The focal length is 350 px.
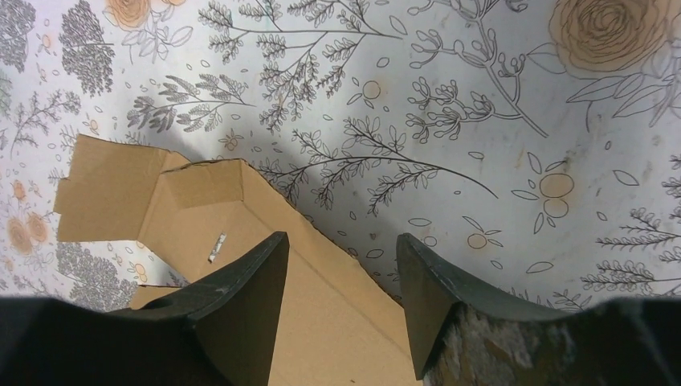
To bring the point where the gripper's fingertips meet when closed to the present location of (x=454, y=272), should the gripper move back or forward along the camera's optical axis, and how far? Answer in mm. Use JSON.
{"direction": "back", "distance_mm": 51}

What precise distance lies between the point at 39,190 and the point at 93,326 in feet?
1.217

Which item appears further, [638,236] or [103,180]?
[103,180]

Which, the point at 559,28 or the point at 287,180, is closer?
the point at 559,28

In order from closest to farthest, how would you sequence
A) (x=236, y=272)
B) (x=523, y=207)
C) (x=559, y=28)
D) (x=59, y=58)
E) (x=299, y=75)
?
1. (x=236, y=272)
2. (x=559, y=28)
3. (x=523, y=207)
4. (x=299, y=75)
5. (x=59, y=58)

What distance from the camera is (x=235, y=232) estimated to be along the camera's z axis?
8.74 inches

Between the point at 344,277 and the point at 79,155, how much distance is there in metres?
0.162

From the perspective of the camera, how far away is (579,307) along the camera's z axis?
0.156 meters

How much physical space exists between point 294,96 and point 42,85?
23.4 centimetres

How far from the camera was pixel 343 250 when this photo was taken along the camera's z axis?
7.19 inches

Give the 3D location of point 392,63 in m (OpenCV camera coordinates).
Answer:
(0.023, -0.063, 0.163)

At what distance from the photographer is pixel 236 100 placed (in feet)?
0.668

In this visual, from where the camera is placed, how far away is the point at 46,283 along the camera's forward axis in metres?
0.351

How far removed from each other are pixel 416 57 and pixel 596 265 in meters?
0.121

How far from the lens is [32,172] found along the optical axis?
311 millimetres

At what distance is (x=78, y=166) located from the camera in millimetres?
195

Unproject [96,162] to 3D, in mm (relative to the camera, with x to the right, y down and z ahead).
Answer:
(-143, -20, 199)

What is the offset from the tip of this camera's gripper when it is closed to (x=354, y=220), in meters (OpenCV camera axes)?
(0.007, -0.005, 0.042)

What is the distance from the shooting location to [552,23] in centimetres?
13.5

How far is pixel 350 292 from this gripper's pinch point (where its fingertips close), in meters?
0.051

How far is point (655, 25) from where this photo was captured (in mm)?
124

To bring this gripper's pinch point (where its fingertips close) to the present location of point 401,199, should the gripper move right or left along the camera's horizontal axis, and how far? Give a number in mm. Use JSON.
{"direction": "right", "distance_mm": 31}

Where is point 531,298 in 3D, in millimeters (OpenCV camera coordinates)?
(89, 48, 164)

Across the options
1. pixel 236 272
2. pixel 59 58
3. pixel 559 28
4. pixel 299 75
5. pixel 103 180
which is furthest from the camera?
pixel 59 58

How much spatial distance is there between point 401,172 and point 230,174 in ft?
0.338

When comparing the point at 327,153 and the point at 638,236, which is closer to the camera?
the point at 638,236

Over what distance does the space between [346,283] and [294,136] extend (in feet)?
0.281
